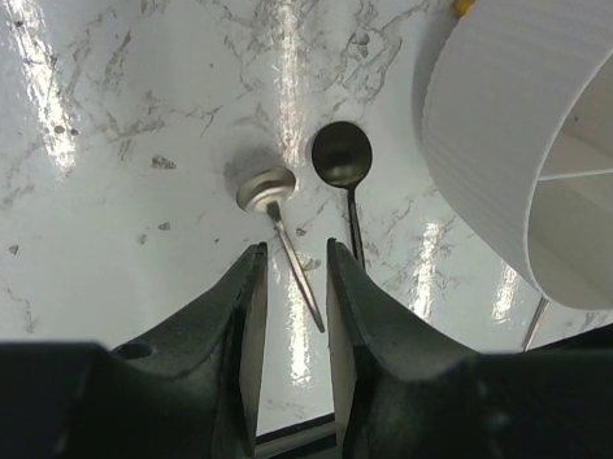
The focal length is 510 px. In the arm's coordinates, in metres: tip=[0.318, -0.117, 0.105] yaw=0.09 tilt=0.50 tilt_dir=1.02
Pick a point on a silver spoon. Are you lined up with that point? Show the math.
Silver spoon: at (262, 193)
Where the gripper would land: (230, 137)
Error right in the picture ≈ 0.012 m
Error up in the picture ≈ -0.025 m
Picture right, in the arm's axes = (cos(yaw), sin(yaw)) = (cos(0.09), sin(0.09)) = (0.996, 0.090)
Picture up, in the arm's axes = (-sin(yaw), cos(yaw)) = (-0.090, 0.996)
Move = error right × picture right + error up × picture up = 0.012 × (0.996, 0.090) + (-0.025) × (-0.090, 0.996) = (0.014, -0.024) m
Target = tip + move = (0.318, -0.117) + (0.014, -0.024) = (0.332, -0.141) m
Length of the move = √(0.014² + (-0.024)²) = 0.028 m
Lined up (within 0.02 m)? 0.028 ≥ 0.02, so no
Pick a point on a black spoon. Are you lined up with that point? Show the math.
Black spoon: at (340, 149)
Where the gripper would land: (230, 137)
Error right in the picture ≈ 0.052 m
Error up in the picture ≈ -0.011 m
Picture right, in the arm's axes = (cos(yaw), sin(yaw)) = (cos(0.09), sin(0.09)) = (0.996, 0.090)
Picture up, in the arm's axes = (-sin(yaw), cos(yaw)) = (-0.090, 0.996)
Move = error right × picture right + error up × picture up = 0.052 × (0.996, 0.090) + (-0.011) × (-0.090, 0.996) = (0.053, -0.006) m
Target = tip + move = (0.318, -0.117) + (0.053, -0.006) = (0.371, -0.123) m
Length of the move = √(0.053² + (-0.006)²) = 0.053 m
Lined up (within 0.02 m)? 0.053 ≥ 0.02, so no
